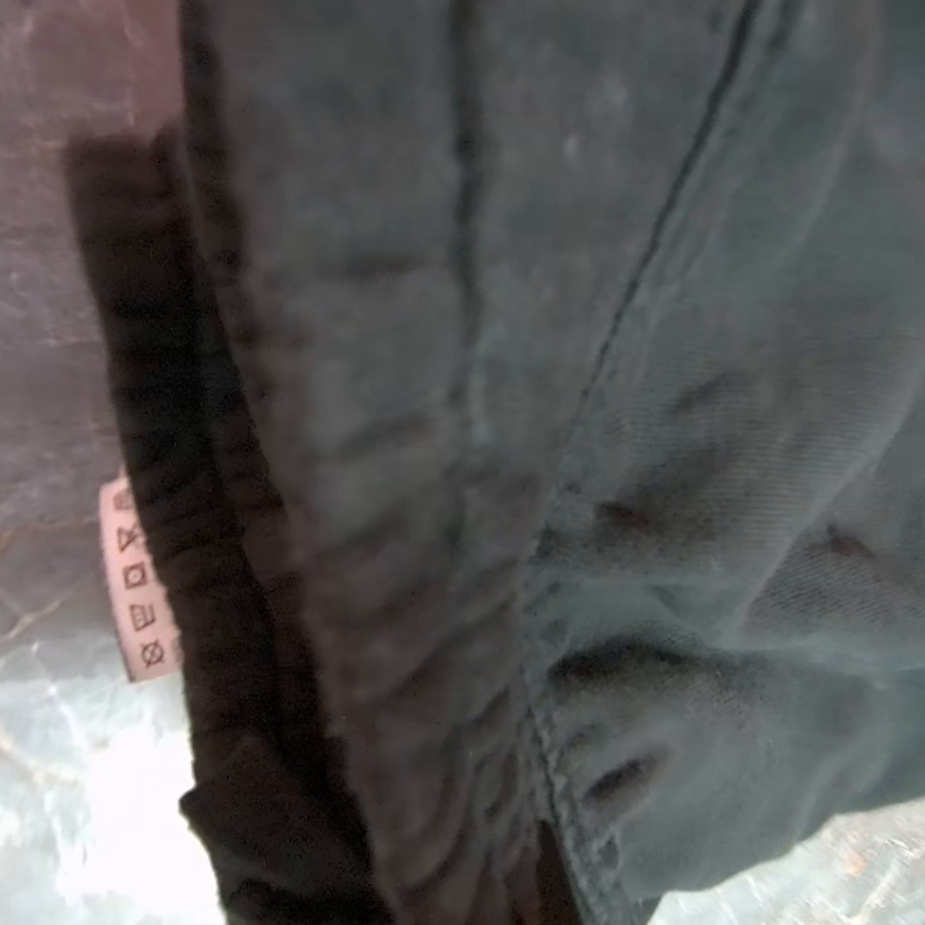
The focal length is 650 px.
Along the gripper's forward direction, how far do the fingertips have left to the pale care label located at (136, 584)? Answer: 0.049 m.
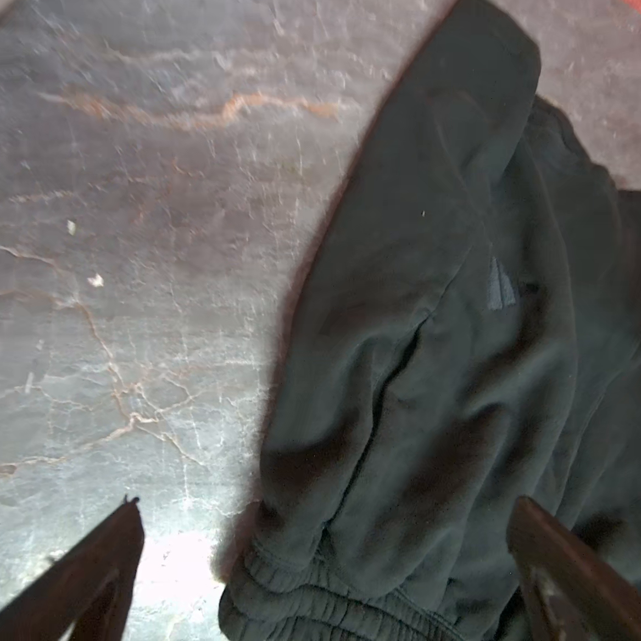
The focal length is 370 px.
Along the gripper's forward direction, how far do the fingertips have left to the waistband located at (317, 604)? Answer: 0.063 m.
